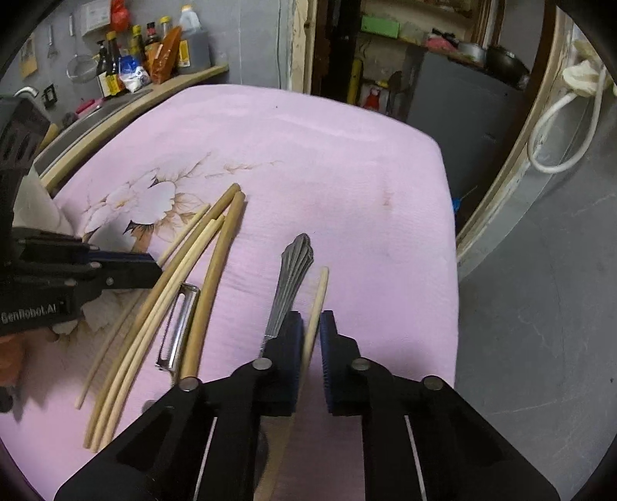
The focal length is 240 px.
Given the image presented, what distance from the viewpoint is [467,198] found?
2.874 ft

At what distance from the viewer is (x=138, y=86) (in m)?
0.450

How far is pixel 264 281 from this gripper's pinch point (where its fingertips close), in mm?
34

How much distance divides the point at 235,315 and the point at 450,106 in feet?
3.446

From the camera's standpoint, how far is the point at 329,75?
1.065 metres

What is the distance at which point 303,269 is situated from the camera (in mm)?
137

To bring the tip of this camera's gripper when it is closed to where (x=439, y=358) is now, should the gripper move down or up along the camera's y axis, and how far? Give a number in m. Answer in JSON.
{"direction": "down", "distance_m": 0.020}

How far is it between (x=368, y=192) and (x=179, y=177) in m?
0.167

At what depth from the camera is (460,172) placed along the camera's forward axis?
2.917ft

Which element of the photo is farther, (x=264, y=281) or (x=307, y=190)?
(x=307, y=190)

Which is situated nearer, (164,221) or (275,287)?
(275,287)

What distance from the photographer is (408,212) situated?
170 millimetres

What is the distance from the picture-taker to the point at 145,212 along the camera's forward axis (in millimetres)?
163

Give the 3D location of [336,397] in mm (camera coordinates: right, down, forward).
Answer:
(10, 46, 67)

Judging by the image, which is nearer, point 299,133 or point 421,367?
point 421,367

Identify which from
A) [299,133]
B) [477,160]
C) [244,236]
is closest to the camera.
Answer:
[244,236]

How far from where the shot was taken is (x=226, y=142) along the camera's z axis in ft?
0.714

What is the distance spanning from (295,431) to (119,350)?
4.51 inches

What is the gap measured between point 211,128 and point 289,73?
48.0cm

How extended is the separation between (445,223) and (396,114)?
4.154ft

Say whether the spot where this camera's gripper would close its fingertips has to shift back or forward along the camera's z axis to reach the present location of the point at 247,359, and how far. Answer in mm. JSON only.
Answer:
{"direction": "back", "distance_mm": 21}

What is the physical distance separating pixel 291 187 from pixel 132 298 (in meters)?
0.145

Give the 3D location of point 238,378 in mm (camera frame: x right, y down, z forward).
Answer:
(-22, 40, 70)

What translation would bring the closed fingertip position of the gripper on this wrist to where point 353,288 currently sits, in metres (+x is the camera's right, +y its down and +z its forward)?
(0.026, -0.019, 0.003)

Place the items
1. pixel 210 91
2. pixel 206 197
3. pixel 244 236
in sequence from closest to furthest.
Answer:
pixel 244 236 < pixel 206 197 < pixel 210 91

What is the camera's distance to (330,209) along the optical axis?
0.169 m

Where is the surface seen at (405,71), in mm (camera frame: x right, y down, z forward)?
(506, -943, 846)
